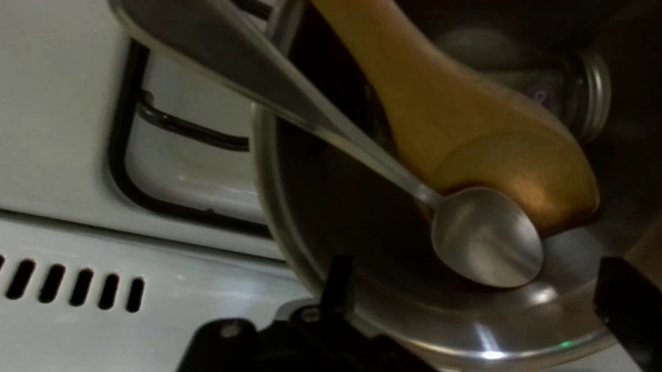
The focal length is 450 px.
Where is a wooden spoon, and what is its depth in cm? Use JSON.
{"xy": [459, 117], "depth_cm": 15.4}
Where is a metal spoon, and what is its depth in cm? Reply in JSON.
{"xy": [487, 239], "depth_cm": 18.9}
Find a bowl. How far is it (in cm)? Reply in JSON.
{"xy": [373, 270], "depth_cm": 18.2}
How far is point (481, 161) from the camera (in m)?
0.170
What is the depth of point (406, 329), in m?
0.175
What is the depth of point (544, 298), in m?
0.195
